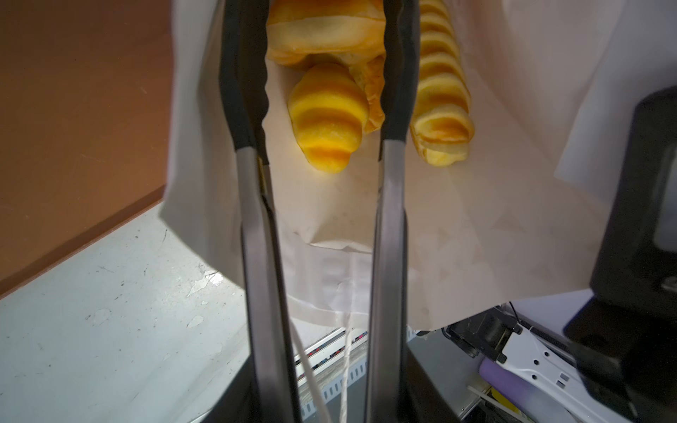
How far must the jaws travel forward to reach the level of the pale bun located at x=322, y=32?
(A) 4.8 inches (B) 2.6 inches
(A) 4.8 inches
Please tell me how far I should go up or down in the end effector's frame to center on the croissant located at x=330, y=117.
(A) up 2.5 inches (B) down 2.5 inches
(A) up 2.5 inches
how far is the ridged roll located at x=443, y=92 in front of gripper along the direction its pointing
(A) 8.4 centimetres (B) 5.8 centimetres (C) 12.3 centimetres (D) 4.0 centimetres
(C) 12.3 centimetres
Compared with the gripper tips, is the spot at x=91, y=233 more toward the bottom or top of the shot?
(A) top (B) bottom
(A) top
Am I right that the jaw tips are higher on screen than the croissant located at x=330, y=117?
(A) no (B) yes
(A) no
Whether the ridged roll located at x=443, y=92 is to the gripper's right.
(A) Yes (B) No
(A) Yes
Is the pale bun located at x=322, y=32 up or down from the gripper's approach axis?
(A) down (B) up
(B) up
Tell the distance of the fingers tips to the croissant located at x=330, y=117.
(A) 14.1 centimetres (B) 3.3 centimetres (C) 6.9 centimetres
(A) 14.1 centimetres
